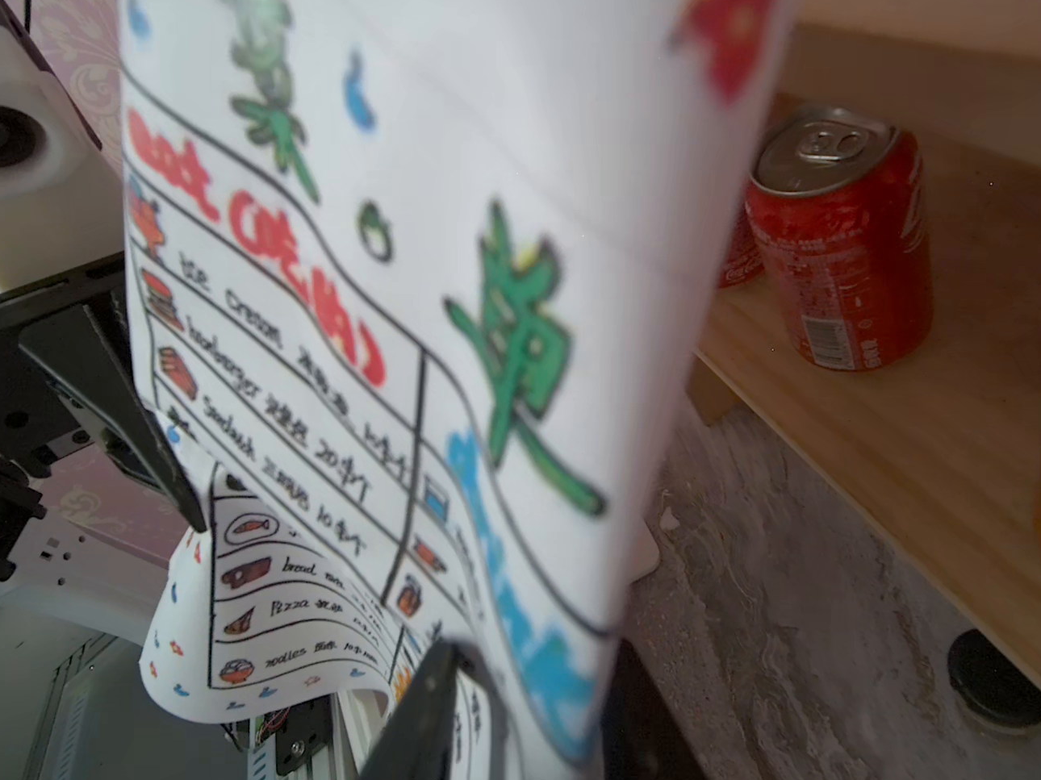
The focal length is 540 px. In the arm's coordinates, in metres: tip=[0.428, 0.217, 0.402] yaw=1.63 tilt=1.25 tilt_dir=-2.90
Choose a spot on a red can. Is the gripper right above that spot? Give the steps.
Red can: at (836, 238)
Going straight down, the gripper lands at: (525, 671)
Offset right in the picture: about 0.095 m
Offset up in the picture: about 0.150 m
Picture right, in the arm's axes = (cos(yaw), sin(yaw)) = (cos(1.63), sin(1.63)) = (-0.059, 0.998)
Picture up, in the arm's axes = (-sin(yaw), cos(yaw)) = (-0.998, -0.059)
Move = offset right * picture right + offset up * picture up = 0.095 * (-0.059, 0.998) + 0.150 * (-0.998, -0.059) = (-0.155, 0.086) m
Target = tip + move = (0.428, 0.217) + (-0.155, 0.086) = (0.273, 0.303) m
Distance to move = sqrt((-0.155)^2 + 0.086^2) = 0.177 m
Lined up (within 0.02 m)? 0.177 >= 0.02, so no
